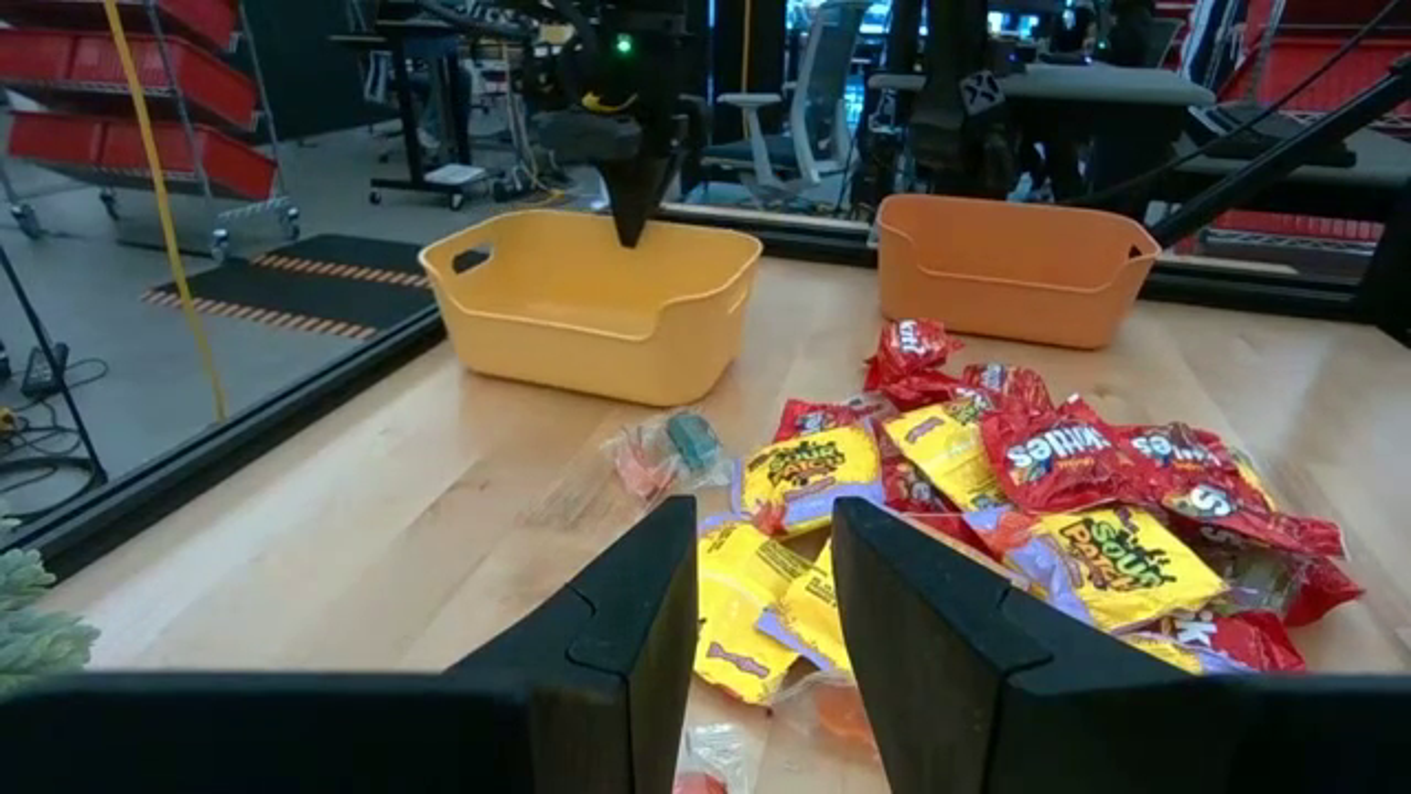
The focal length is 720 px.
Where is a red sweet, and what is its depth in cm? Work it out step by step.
Pixel: (913, 345)
Edge pixels: (866, 362), (944, 332)
Size in pixels = sqrt((944 - 866)^2 + (362 - 332)^2) = 84 px
Actual size: about 5.6 cm
Distance = focal length * actual size / size in pixels = 720 * 5.6 / 84 = 48.0 cm
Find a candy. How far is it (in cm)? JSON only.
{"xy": [746, 565], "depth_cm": 29.8}
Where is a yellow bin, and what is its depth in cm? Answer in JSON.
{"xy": [633, 312], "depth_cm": 55.1}
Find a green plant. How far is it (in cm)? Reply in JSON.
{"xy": [47, 638], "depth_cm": 17.0}
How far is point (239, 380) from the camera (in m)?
2.32
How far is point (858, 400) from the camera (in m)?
0.45
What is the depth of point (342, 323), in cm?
275.9
